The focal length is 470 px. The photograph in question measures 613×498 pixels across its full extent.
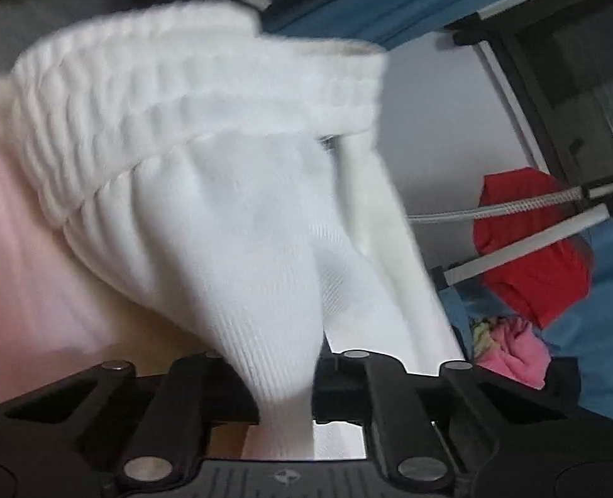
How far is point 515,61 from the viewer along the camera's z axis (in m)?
1.529

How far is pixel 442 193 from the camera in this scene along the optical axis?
1.650 metres

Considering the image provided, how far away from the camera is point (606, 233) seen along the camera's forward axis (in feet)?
4.342

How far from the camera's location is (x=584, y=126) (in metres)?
1.479

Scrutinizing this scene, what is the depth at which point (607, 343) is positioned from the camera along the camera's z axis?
1.408 m

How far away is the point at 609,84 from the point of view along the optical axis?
141.7 centimetres

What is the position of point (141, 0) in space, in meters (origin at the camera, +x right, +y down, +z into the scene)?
(-0.556, -0.838, 1.381)

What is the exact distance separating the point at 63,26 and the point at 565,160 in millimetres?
1711

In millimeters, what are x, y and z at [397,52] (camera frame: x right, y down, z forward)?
(341, -722, 1628)

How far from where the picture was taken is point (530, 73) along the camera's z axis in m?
1.531

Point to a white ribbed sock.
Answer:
(220,183)

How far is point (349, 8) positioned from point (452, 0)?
0.375m

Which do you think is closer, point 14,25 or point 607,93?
point 14,25

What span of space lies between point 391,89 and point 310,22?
0.387 m

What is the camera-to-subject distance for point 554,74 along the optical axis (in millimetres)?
1500

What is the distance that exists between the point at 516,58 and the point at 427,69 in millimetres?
349
